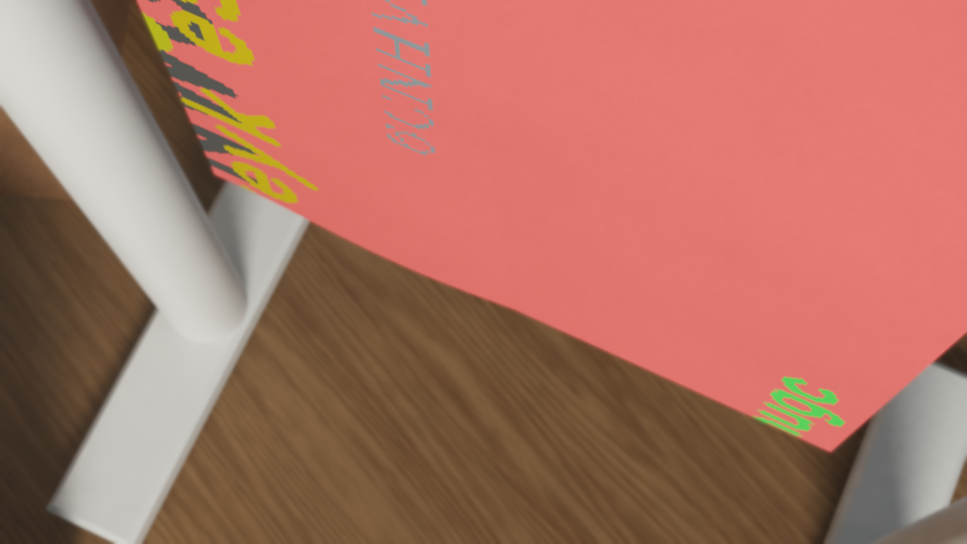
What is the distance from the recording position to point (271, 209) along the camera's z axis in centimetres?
47.6

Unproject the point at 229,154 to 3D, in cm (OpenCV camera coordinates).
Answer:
(-4.2, -2.0, 23.8)

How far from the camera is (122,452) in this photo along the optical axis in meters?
0.451

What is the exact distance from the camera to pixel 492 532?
45.5cm

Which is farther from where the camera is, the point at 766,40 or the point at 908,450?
the point at 908,450

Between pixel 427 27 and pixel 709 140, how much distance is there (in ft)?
0.112

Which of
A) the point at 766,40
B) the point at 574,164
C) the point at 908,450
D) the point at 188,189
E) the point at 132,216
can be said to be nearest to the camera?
the point at 766,40

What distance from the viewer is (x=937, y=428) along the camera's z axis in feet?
1.486

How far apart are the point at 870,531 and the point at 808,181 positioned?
313mm

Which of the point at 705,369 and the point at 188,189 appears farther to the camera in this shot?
the point at 188,189

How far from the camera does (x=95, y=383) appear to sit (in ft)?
1.542

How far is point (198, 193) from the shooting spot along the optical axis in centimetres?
49.0

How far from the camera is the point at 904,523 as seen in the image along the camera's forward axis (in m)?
0.444

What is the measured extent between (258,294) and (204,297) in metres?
0.047

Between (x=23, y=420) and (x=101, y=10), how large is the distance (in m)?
0.138

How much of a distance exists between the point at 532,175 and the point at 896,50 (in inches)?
2.68

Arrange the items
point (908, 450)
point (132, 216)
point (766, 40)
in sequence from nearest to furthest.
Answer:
1. point (766, 40)
2. point (132, 216)
3. point (908, 450)

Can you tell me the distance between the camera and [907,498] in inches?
17.57

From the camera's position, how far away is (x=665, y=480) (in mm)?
460

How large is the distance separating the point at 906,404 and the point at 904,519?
37 millimetres

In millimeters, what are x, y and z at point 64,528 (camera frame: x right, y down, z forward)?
(-133, 82, 456)

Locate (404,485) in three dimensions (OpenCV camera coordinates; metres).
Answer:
(-0.025, 0.068, 0.460)
